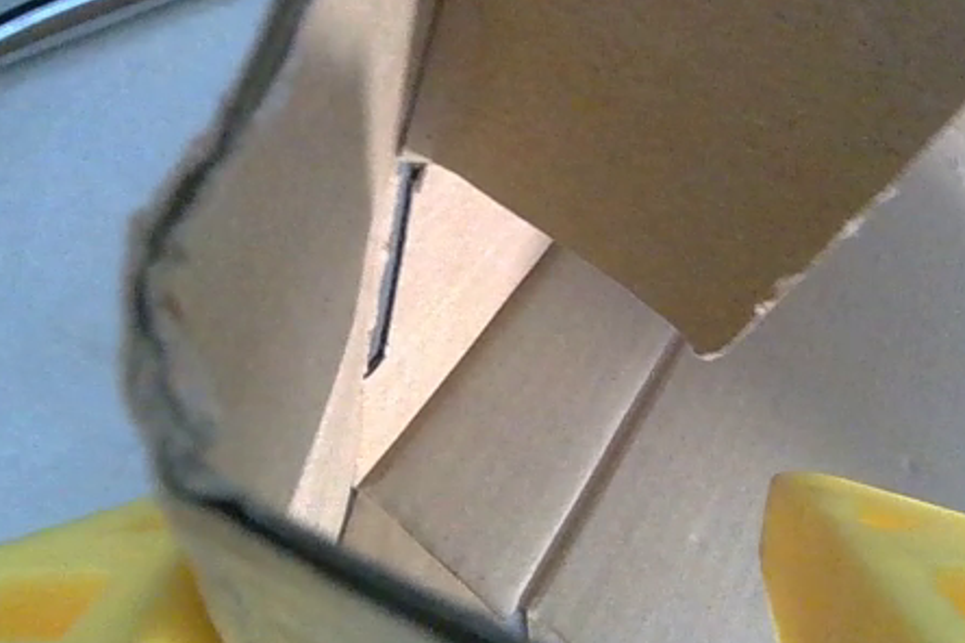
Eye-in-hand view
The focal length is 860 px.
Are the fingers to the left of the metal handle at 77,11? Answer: No.
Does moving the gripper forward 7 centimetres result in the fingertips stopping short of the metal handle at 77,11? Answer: Yes.
